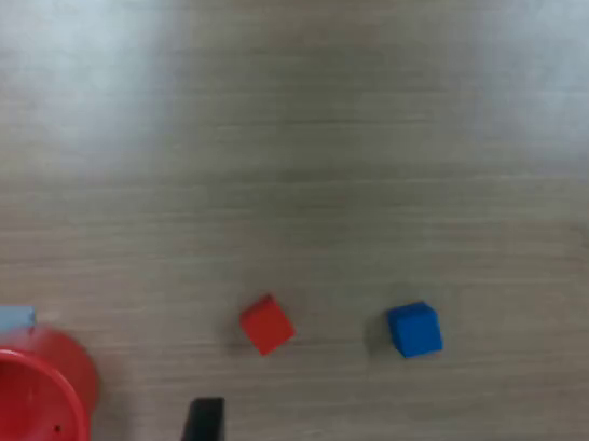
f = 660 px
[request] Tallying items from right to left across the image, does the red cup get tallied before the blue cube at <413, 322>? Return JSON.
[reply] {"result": "no"}
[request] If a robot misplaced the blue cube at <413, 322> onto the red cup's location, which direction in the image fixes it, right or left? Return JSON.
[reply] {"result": "right"}
